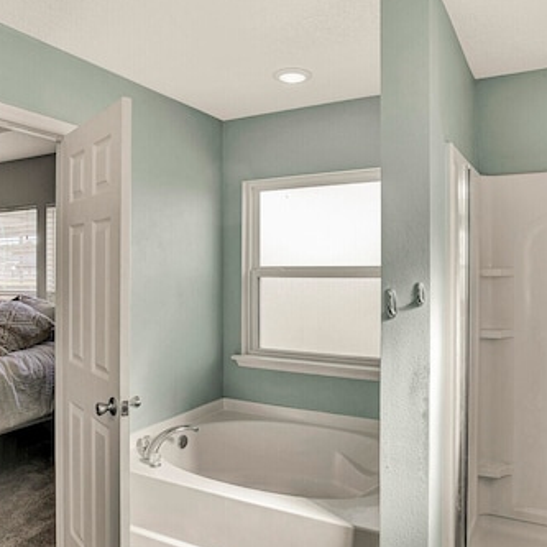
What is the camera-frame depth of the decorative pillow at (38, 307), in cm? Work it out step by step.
Edge pixels: (14, 297), (55, 319)
Actual size parallel to the image plane ~ 40.0 cm
Apparent size = sqrt((55 - 14)**2 + (319 - 297)**2) = 47 px
Focal length ~ 500 px
Depth = focal length * actual size / apparent size = 500 * 40.0 / 47 = 425.5 cm
